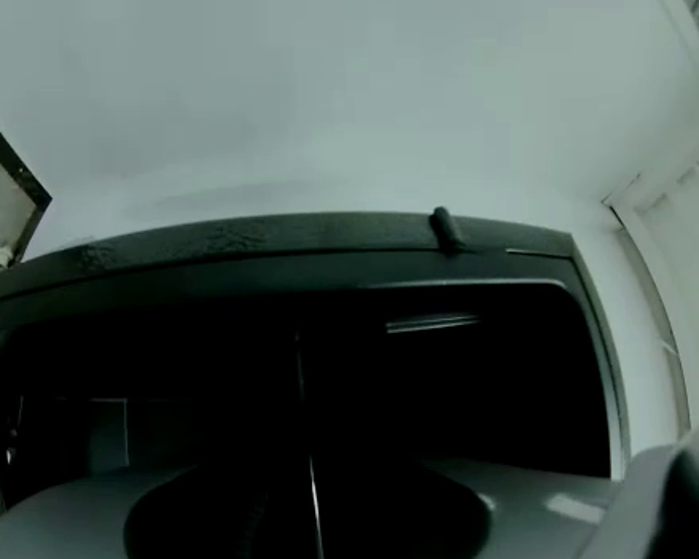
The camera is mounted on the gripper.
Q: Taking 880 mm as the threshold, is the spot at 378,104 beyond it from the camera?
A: nope
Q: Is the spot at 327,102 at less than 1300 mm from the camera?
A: yep
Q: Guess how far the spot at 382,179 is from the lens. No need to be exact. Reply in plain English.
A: Looks like 714 mm.
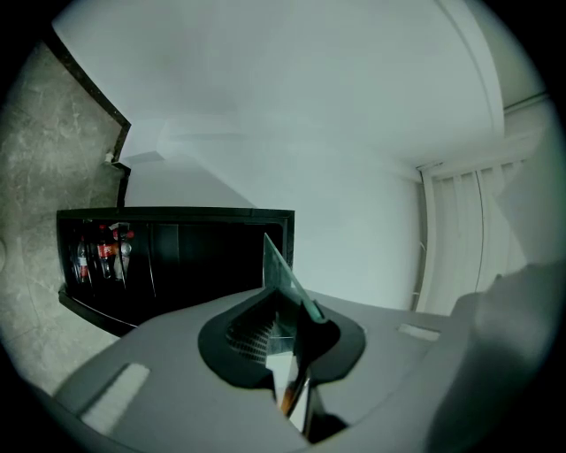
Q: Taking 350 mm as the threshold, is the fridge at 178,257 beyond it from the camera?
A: yep
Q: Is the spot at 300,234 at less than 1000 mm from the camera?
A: yep
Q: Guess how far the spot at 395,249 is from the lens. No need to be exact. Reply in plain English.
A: Looks like 1032 mm.
